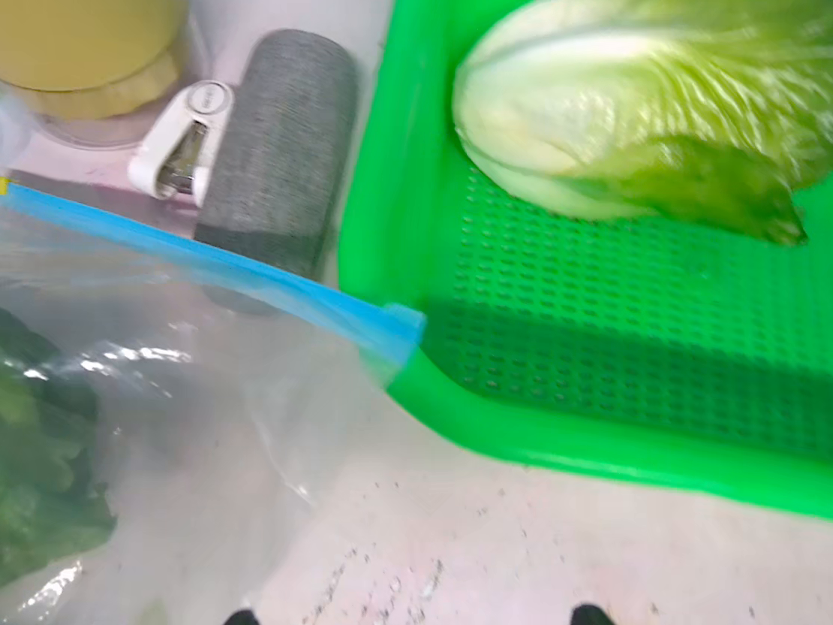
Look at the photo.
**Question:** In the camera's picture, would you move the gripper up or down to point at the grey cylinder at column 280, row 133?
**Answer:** up

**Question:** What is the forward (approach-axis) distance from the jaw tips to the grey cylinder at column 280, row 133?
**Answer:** around 20.7 centimetres

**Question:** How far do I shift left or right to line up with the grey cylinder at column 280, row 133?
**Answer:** 6.8 centimetres left

